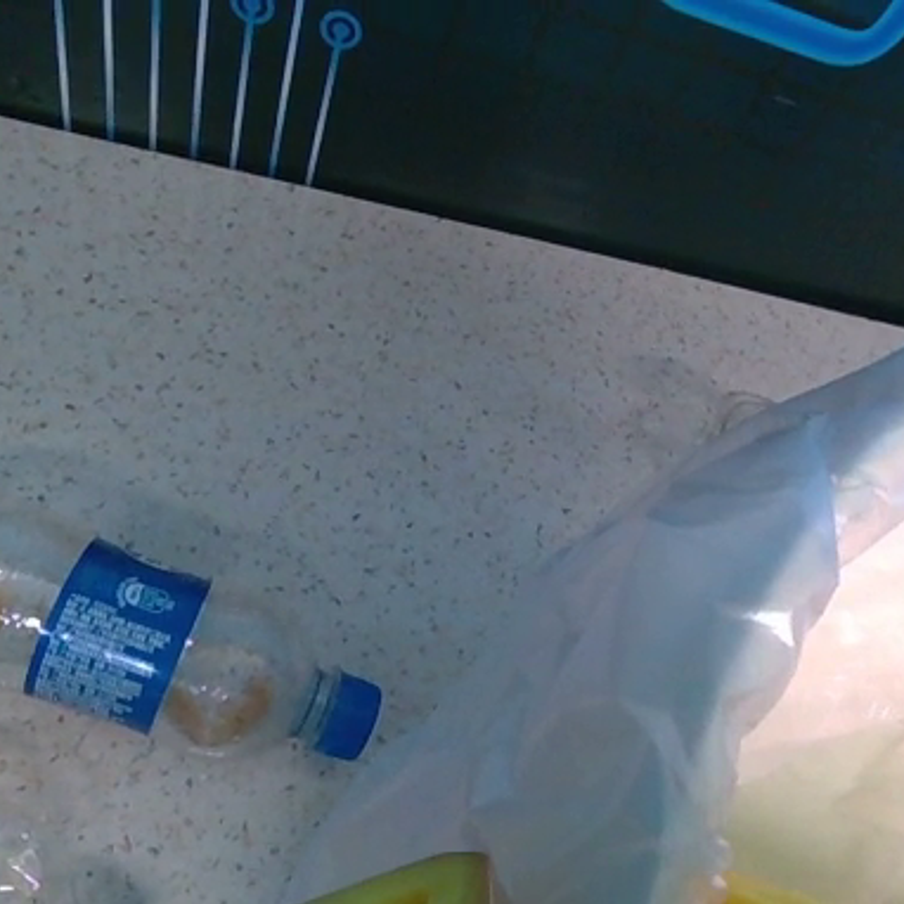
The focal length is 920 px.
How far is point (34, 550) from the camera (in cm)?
29.2
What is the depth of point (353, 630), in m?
0.382
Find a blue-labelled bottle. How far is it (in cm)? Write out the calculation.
Location: (22, 602)
Edge pixels: (112, 717), (158, 565)
Size in pixels = √((158 − 112)² + (717 − 565)²) = 159 px
Physical size ≈ 5.2 cm
Depth = focal length × physical size / size in pixels = 920 × 5.2 / 159 = 30.1 cm
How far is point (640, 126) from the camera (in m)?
0.451
